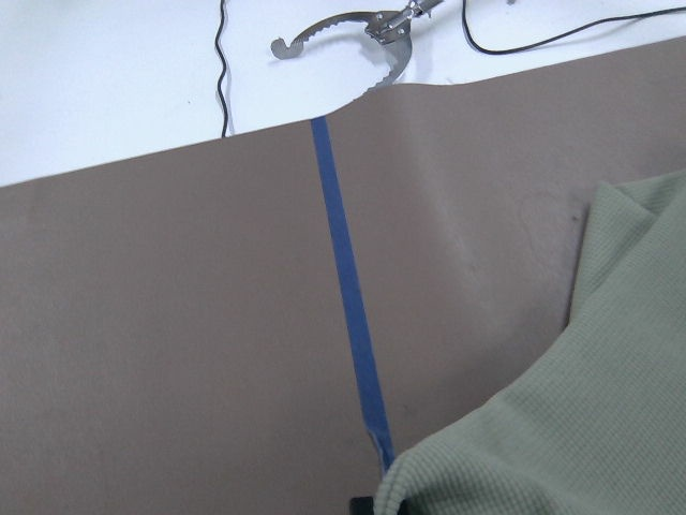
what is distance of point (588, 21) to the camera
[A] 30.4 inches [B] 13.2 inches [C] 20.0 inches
C
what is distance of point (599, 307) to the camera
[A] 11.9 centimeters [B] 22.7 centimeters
B
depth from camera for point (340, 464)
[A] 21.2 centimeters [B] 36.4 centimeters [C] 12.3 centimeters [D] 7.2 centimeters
A
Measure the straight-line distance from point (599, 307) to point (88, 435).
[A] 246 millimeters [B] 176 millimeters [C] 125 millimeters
A
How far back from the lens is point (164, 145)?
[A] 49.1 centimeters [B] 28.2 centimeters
A
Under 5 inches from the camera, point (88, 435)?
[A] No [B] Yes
A
